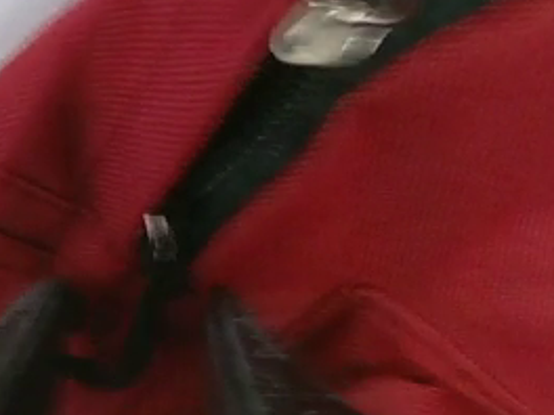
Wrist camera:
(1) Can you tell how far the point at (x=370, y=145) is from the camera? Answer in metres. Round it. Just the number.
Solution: 0.13
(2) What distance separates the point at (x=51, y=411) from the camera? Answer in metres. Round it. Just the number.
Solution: 0.14
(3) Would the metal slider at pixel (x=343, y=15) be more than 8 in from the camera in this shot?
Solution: no
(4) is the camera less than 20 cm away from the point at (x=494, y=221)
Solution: yes
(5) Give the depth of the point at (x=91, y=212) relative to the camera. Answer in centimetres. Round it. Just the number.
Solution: 13
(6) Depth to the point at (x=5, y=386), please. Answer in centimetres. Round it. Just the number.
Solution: 10
